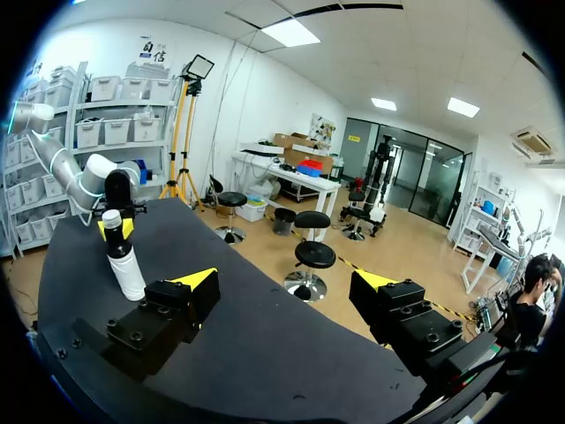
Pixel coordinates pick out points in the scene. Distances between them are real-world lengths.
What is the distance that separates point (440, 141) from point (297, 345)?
571.7 cm

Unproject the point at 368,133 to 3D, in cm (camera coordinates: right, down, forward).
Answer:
(243.4, -221.2, 484.1)

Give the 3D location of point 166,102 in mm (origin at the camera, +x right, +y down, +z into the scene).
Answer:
(-1174, -1027, 1317)

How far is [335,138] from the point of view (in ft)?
16.32

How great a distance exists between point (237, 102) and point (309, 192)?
2.18 m

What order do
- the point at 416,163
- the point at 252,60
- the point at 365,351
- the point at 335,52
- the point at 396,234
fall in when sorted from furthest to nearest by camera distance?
the point at 416,163
the point at 396,234
the point at 252,60
the point at 335,52
the point at 365,351

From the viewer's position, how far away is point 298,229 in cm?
247.0

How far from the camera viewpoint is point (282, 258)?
1.82m

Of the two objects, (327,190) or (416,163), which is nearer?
(327,190)

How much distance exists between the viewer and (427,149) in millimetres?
3868

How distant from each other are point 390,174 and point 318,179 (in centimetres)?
153.0

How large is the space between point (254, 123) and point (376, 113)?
3774mm

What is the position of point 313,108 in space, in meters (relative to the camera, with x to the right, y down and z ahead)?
(0.620, -2.285, 3.789)

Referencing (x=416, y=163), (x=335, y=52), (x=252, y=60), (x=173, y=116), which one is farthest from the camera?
(x=416, y=163)

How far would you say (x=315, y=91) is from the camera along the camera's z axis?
3.59m

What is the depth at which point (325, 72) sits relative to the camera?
9.010 feet

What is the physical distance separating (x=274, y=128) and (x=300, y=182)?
183.9 cm

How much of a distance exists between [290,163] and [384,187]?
66.38 inches

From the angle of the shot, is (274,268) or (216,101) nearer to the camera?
(274,268)

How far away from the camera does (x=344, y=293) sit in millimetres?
1459

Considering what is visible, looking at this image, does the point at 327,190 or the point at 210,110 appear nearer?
the point at 327,190

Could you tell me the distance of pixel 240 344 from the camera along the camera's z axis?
267mm

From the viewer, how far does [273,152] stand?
2378 mm
